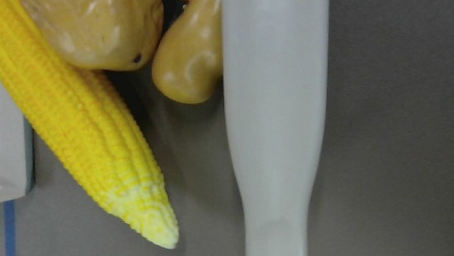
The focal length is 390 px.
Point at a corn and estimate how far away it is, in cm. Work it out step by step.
Pixel: (71, 105)
Edge pixels: (38, 133), (105, 78)
Apparent size = √((105 - 38)² + (133 - 78)²) = 87 px
Actual size ≈ 4.7 cm
Distance from the camera = focal length · actual size / apparent size = 390 · 4.7 / 87 = 21.1 cm
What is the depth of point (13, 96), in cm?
20.8
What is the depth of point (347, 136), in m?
0.197
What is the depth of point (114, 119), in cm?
19.7
